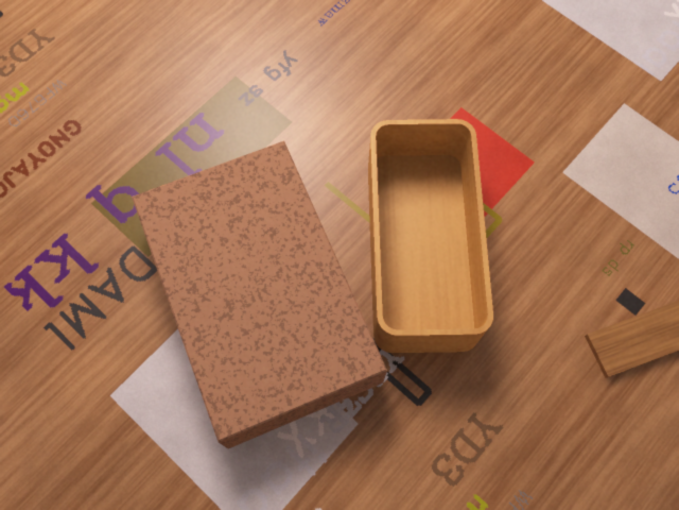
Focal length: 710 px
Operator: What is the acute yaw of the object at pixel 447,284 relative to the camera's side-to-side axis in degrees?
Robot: 89
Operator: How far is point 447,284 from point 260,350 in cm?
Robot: 11.3
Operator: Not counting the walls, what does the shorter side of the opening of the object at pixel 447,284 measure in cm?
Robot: 5.2
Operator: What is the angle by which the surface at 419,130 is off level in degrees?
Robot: 90
